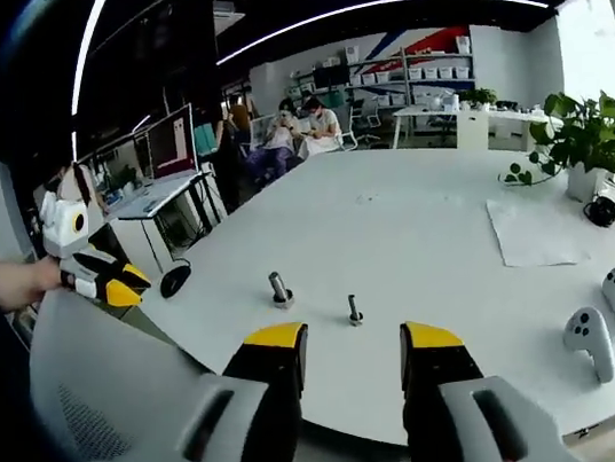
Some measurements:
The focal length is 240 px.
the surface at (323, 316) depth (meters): 0.379
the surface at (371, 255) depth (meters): 0.483
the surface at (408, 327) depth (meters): 0.097
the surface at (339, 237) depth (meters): 0.568
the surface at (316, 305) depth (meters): 0.405
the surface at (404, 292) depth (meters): 0.374
